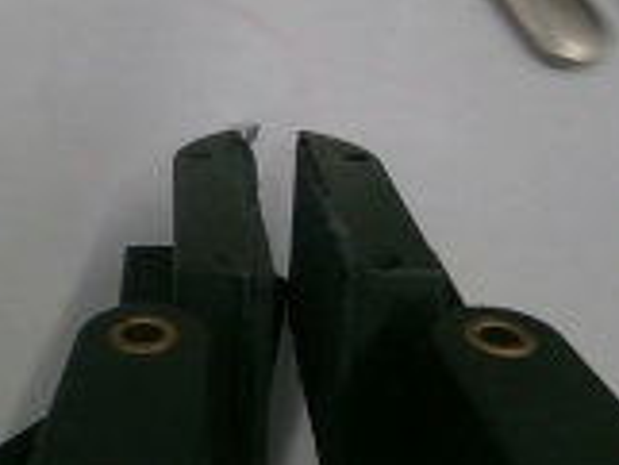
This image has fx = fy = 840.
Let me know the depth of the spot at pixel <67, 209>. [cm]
11.7
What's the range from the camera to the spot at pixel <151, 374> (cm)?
6.4
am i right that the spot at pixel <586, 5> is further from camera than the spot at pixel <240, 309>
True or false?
True.
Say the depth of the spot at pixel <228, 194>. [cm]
8.5
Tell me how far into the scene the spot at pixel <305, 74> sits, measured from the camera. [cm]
13.1
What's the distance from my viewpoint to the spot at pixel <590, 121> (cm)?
13.4
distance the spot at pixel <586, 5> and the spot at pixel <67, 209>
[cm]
8.9
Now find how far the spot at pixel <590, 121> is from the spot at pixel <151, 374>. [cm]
9.4
